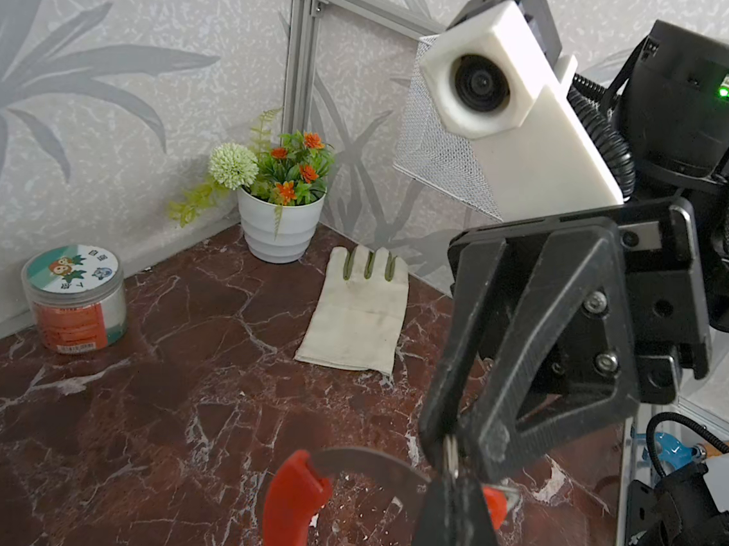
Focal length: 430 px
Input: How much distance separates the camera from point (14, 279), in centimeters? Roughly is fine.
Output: Point (14, 279) sits about 61 centimeters away.
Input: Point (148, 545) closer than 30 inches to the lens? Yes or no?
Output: yes
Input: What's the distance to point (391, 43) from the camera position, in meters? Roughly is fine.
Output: It's about 0.69 meters away.
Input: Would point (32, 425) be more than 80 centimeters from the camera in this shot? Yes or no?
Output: no
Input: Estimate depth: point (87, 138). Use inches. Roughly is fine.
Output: Looks like 23 inches.
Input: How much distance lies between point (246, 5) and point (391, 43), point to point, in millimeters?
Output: About 213 millimeters, straight-line.
